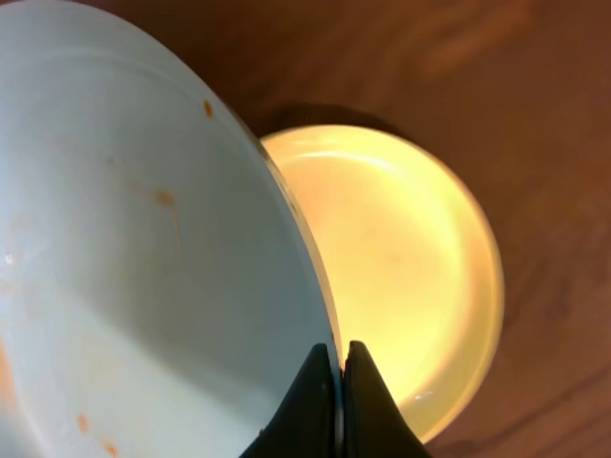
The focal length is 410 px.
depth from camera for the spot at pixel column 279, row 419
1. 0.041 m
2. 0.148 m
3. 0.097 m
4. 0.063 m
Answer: 4
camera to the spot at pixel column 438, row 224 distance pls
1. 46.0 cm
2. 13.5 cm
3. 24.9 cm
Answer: 3
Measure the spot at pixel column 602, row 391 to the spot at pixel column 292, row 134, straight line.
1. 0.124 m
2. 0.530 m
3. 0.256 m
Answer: 3
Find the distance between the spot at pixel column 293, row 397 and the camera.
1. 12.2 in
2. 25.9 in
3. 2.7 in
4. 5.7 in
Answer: 3
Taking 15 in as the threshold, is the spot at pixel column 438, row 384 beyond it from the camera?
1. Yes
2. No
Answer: 2
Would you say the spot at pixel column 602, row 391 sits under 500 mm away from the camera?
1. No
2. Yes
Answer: 2
